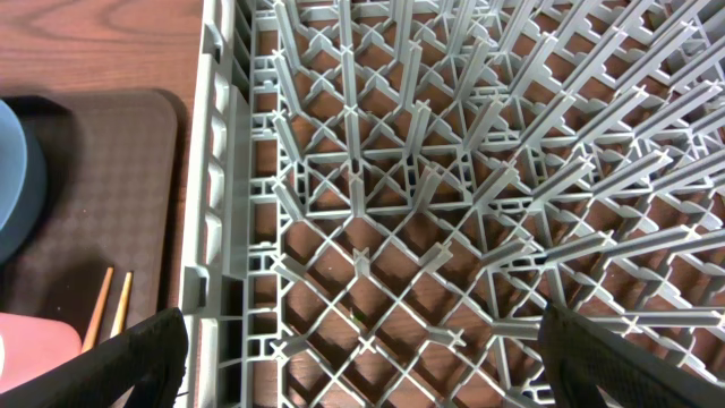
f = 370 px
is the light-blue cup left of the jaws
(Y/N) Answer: Y
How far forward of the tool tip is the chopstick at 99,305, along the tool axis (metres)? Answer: 0.173
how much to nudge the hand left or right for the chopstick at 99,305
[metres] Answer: left 0.223
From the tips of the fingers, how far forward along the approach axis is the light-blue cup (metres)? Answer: 0.211
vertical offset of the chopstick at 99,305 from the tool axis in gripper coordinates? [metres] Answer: down 0.139
